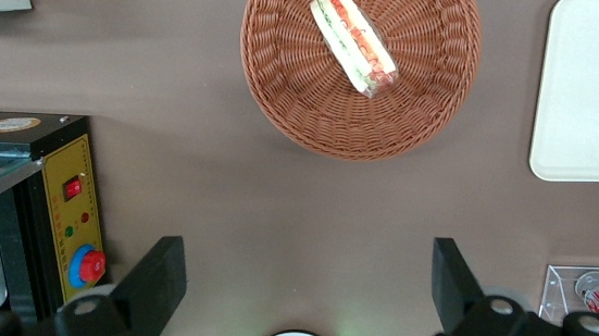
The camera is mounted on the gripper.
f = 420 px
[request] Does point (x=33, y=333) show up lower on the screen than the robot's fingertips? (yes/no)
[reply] Yes
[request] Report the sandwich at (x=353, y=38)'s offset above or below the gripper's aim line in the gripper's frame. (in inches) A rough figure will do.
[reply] Up: 3 in
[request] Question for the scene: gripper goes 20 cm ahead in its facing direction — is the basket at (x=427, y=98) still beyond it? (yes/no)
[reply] Yes
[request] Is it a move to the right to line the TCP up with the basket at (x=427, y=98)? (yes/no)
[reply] Yes
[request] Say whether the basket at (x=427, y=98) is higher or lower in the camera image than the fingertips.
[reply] Higher
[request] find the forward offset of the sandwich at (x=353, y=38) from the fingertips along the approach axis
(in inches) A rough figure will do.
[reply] About 13 in
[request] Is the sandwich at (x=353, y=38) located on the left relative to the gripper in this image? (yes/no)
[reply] No
